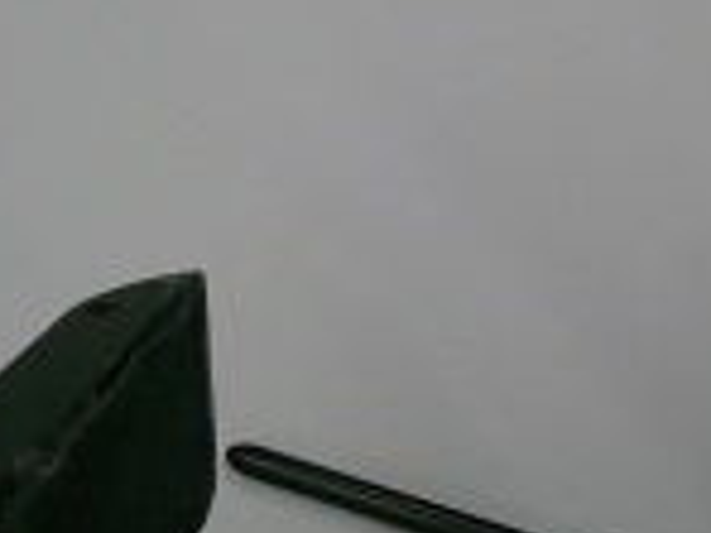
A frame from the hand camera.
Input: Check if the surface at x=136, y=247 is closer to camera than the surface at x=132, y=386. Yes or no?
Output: no
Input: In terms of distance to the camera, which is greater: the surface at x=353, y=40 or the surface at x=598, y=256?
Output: the surface at x=353, y=40
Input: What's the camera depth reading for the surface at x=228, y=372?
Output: about 202 millimetres
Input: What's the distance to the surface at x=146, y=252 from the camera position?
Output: about 221 millimetres
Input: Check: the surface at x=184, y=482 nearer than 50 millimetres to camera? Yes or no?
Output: no
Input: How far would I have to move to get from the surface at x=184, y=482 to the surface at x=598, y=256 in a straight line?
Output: about 131 millimetres
